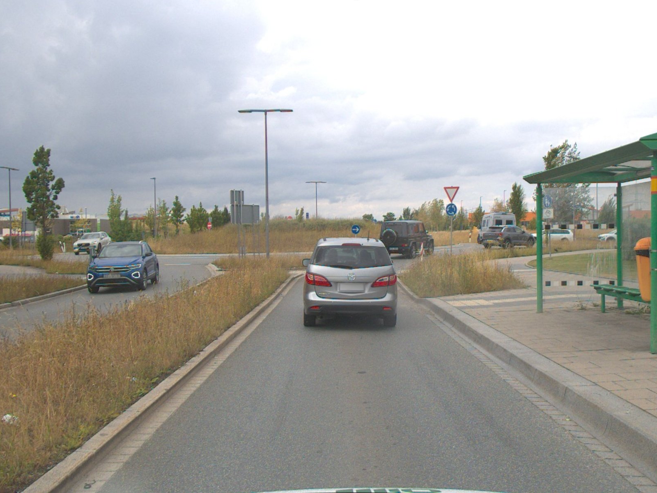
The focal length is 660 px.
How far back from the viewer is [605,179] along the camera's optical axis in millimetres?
11877

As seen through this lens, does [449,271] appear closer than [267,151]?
Yes

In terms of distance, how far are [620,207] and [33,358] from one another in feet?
32.7

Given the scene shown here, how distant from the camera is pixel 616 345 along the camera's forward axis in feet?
26.8

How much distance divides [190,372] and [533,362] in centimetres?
393

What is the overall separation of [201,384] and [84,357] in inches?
65.8

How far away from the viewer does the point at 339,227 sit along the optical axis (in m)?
49.8

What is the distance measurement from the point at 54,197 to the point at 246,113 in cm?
1279

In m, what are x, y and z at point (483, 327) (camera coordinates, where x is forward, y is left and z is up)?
(10.61, -2.50, -1.24)

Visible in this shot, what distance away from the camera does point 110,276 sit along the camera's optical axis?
22.1 meters

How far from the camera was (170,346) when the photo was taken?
801 centimetres

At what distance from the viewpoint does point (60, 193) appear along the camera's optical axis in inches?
1445

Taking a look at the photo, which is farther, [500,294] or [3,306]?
[3,306]

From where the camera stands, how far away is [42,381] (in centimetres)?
624

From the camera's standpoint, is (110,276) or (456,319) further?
(110,276)

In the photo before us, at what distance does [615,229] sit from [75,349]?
9.40m

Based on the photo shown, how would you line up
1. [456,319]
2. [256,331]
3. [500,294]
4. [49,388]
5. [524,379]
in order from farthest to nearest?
[500,294], [456,319], [256,331], [524,379], [49,388]

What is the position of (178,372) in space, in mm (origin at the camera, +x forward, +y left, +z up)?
(7489, 1680, -1335)

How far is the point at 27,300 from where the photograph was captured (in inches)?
766

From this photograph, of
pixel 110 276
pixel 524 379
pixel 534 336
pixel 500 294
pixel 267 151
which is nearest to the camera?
pixel 524 379

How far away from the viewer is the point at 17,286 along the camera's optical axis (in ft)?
65.1

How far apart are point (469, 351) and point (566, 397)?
302 cm

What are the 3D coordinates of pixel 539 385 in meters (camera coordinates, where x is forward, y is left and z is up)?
(7.03, -2.26, -1.42)
